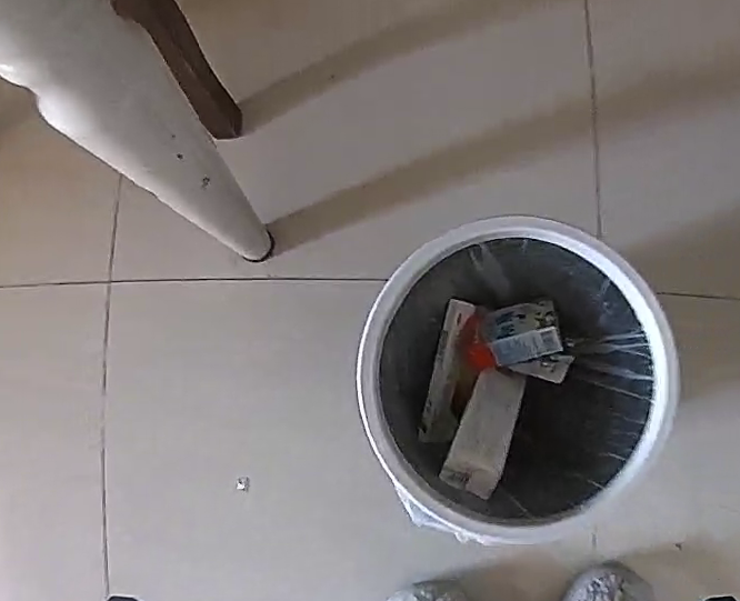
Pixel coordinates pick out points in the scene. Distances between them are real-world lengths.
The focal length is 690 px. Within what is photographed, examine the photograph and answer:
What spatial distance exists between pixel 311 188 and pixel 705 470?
1.949 ft

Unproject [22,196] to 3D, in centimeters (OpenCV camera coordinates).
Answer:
(-47.3, -15.8, 84.1)

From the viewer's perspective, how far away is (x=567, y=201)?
0.81 meters

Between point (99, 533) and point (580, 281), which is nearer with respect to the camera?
point (580, 281)

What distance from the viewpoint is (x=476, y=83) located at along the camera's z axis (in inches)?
32.98

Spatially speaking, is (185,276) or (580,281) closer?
(580,281)

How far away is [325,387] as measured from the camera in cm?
77.8

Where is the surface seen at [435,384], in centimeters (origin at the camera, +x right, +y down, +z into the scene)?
(6.4, 8.3, 66.4)

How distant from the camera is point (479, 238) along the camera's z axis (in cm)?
52.7

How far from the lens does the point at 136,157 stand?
1.379ft

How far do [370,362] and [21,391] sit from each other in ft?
1.76

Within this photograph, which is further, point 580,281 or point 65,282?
point 65,282

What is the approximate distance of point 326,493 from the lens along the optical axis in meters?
0.76

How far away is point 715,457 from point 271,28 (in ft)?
2.62

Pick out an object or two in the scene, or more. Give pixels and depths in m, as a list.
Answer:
- white table leg (146, 142): 0.413 m
- small printed carton (528, 332): 0.633 m
- trash bin (650, 421): 0.500 m
- flat box (449, 370): 0.664 m
- long pale carton (483, 432): 0.568 m

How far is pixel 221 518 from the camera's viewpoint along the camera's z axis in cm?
75.7

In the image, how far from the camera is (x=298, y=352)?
786mm

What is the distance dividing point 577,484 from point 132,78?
0.45 meters
